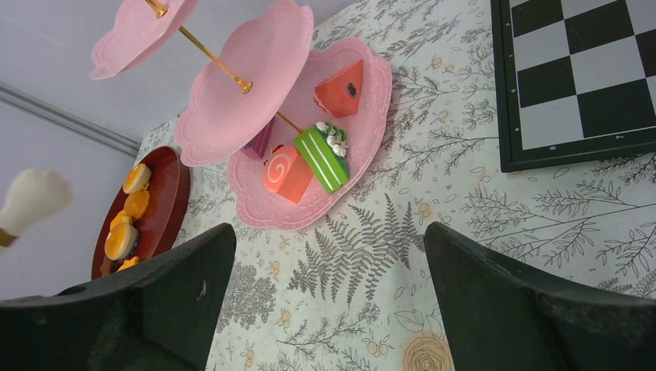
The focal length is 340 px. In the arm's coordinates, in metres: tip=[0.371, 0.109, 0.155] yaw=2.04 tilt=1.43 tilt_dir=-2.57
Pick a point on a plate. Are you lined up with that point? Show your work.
Plate: pixel (265, 210)
Where the gripper would land if lowered vertically: (452, 290)
Gap right in the picture: about -0.205 m
Gap up in the picture: about 0.123 m
Picture right, in the arm's axes = (cos(yaw), sin(yaw)) = (cos(2.04), sin(2.04)) = (-0.452, 0.892)
Picture up, in the arm's axes = (-sin(yaw), cos(yaw)) = (-0.892, -0.452)
Move = gap right * picture right + gap up * picture up = -0.205 * (-0.452, 0.892) + 0.123 * (-0.892, -0.452) = (-0.017, -0.238) m
Goal = tip + move = (0.371, 0.109) + (-0.017, -0.238) = (0.354, -0.129) m
Distance to move = sqrt((-0.017)^2 + (-0.238)^2) = 0.239 m
Lined up (within 0.02 m)? 0.239 >= 0.02, so no
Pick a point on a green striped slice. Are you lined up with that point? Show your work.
Green striped slice: pixel (310, 143)
Where the gripper would land if lowered vertically: (452, 290)
Gap right in the picture: about -0.105 m
Gap up in the picture: about 0.158 m
Picture right, in the arm's axes = (cos(yaw), sin(yaw)) = (cos(2.04), sin(2.04)) = (-0.452, 0.892)
Picture up, in the arm's axes = (-sin(yaw), cos(yaw)) = (-0.892, -0.452)
Move = gap right * picture right + gap up * picture up = -0.105 * (-0.452, 0.892) + 0.158 * (-0.892, -0.452) = (-0.093, -0.165) m
Goal = tip + move = (0.371, 0.109) + (-0.093, -0.165) = (0.278, -0.056) m
Distance to move = sqrt((-0.093)^2 + (-0.165)^2) = 0.189 m
Lined up (within 0.02 m)? 0.189 >= 0.02, so no
